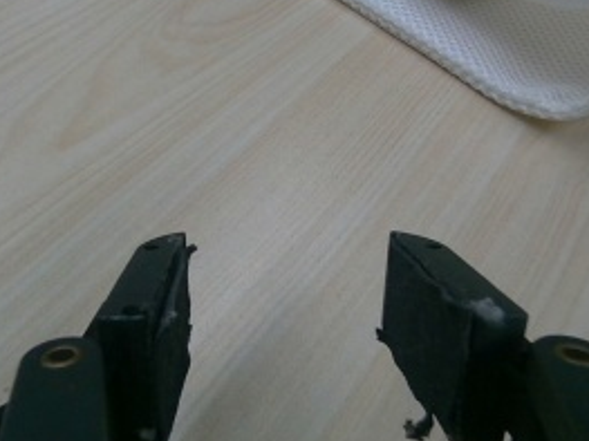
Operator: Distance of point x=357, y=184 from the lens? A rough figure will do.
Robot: around 18 centimeters
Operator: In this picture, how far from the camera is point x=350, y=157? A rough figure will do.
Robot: around 19 centimeters
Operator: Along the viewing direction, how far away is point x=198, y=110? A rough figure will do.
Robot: around 19 centimeters
